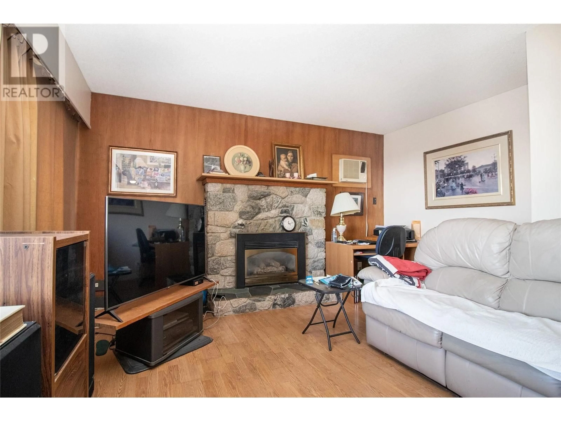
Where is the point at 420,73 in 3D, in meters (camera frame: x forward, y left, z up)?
(2.72, -1.42, 1.40)

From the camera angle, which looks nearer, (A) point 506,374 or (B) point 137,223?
(A) point 506,374

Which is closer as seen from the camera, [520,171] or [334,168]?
[520,171]

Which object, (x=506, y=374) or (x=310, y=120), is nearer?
(x=506, y=374)

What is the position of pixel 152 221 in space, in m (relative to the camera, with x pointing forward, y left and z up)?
(2.17, 1.04, -0.09)

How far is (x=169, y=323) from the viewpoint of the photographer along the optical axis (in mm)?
2279

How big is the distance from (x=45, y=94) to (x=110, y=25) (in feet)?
2.48

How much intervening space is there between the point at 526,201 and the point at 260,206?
121 inches

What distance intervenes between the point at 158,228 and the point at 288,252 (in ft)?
6.69

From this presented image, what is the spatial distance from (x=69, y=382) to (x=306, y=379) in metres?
1.34

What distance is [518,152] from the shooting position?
118 inches

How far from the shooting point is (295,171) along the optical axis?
13.4ft

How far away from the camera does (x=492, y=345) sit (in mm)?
1416

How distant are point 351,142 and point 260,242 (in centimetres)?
240

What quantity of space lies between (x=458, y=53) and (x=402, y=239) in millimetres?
2115

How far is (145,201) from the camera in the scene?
2150 millimetres

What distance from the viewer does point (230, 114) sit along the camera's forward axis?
380 centimetres

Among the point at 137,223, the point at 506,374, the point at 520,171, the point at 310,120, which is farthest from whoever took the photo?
the point at 310,120

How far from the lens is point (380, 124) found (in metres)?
4.29

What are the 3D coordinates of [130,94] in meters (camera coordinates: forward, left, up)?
(3.22, 1.80, 1.39)

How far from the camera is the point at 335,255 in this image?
396 cm

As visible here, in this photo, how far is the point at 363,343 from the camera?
2377 millimetres

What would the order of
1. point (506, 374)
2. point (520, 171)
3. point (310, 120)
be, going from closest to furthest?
point (506, 374) → point (520, 171) → point (310, 120)
